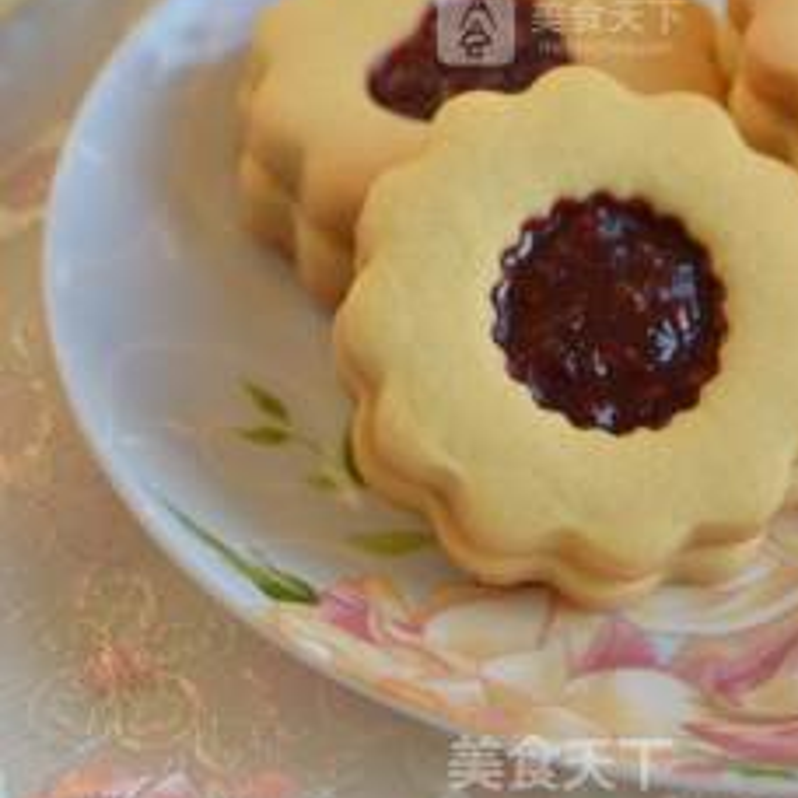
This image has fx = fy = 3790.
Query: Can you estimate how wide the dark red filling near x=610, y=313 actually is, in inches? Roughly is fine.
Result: 1 in
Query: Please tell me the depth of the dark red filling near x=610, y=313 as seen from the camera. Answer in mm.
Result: 377 mm
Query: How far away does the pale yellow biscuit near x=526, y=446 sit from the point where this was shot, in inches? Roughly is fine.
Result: 15 in
